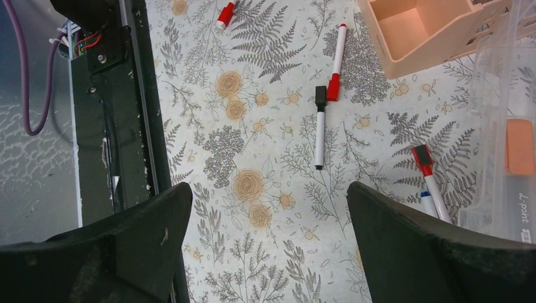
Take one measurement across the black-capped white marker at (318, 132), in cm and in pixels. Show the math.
True size ≈ 10.3 cm
Opposite edges: (317, 169), (321, 86)
Size in the image = sqrt((321 - 317)^2 + (169 - 86)^2) = 83 px
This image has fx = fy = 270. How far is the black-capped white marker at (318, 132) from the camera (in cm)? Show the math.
Distance from the camera = focal length * true size / size in the image = 270 * 10.3 / 83 = 33.5 cm
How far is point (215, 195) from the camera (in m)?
0.36
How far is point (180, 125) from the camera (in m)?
0.40
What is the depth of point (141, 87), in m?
0.43
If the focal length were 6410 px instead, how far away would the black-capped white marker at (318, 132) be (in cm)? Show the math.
Distance from the camera = focal length * true size / size in the image = 6410 * 10.3 / 83 = 795.5 cm
